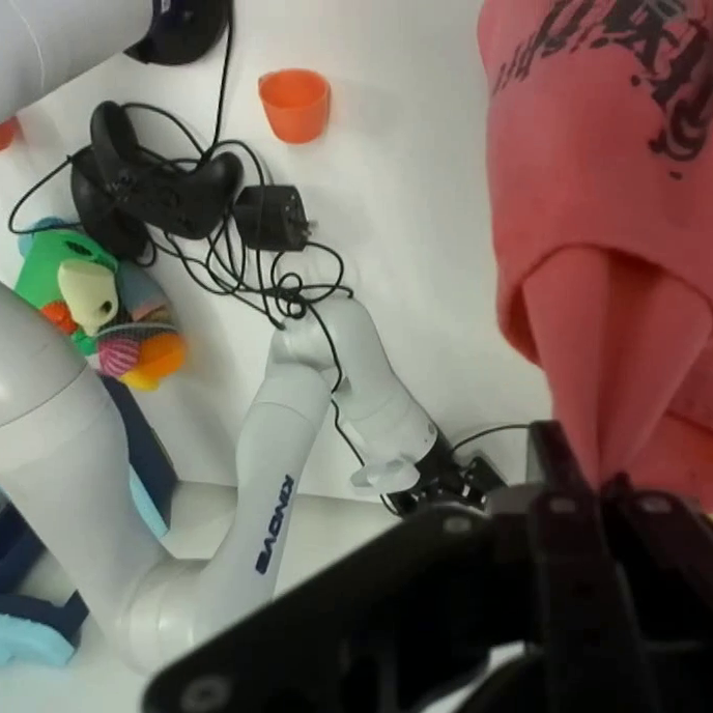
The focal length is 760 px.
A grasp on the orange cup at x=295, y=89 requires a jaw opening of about 0.05m.
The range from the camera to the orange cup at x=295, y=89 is 0.65m.
